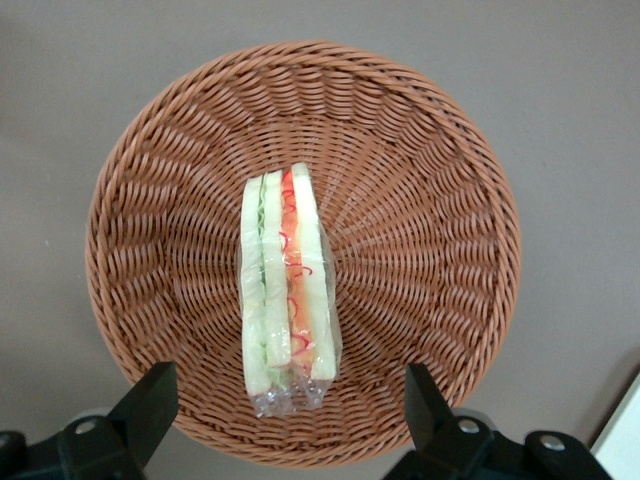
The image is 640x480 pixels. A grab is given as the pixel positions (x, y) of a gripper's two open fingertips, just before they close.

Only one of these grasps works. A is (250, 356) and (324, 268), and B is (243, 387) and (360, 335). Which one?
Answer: B

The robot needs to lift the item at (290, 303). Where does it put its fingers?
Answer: [[227, 309], [346, 316]]

